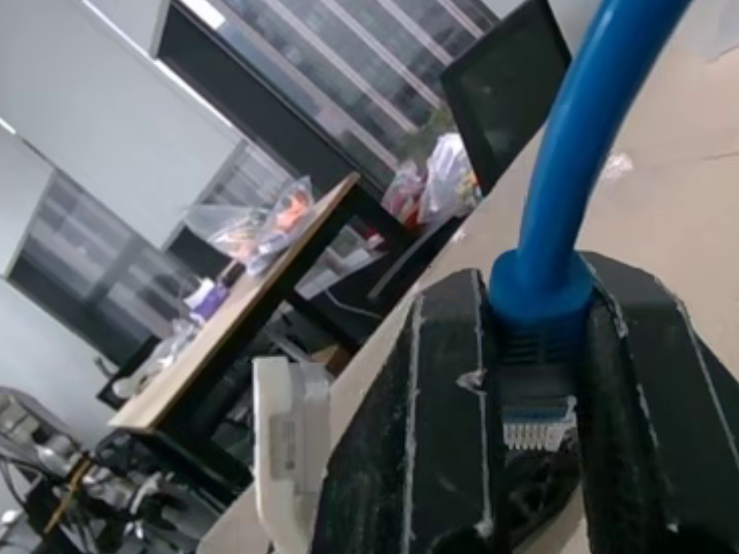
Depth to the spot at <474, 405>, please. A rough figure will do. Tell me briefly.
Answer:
Estimated at 67 mm.
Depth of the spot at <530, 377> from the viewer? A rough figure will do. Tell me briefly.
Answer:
83 mm or so.
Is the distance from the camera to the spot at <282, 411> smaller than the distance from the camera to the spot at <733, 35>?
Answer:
Yes.
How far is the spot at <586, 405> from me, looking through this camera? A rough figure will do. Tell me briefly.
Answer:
It's about 77 mm away.
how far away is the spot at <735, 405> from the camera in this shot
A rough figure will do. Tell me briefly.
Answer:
64 mm or so.
